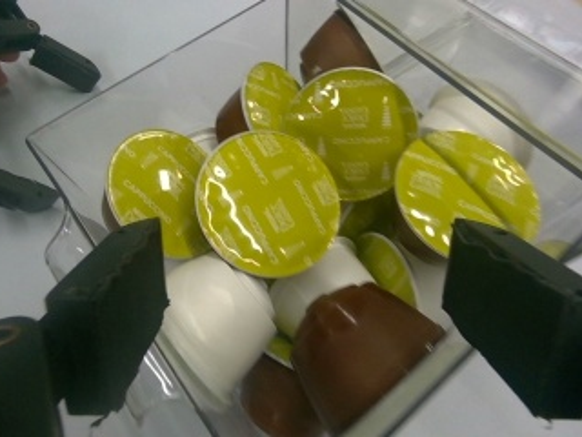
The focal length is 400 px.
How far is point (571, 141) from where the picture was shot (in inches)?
10.22

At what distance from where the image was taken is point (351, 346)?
4.33 inches

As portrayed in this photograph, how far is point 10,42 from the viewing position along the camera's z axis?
231 mm

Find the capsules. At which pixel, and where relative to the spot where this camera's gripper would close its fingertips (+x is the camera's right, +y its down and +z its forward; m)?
(268,204), offset (-0.011, -0.011, 0.026)

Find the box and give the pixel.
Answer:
(159, 91)

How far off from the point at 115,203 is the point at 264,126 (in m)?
0.066

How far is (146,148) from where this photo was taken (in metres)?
0.148

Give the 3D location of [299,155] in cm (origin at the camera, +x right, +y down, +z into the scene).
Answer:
(0.3, -2.3, 14.8)

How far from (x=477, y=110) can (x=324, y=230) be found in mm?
87

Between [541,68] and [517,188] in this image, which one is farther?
[541,68]

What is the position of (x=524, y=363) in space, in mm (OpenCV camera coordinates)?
(40, 25, 70)

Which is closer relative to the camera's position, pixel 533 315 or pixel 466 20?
pixel 533 315

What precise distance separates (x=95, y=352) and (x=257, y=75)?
0.444 feet

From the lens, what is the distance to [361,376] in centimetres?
10.6

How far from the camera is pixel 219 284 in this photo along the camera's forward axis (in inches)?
4.94

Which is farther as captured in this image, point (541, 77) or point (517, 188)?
point (541, 77)

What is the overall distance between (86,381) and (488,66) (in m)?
0.317

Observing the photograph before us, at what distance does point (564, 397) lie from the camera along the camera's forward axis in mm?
66

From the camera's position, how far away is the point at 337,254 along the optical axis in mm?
154
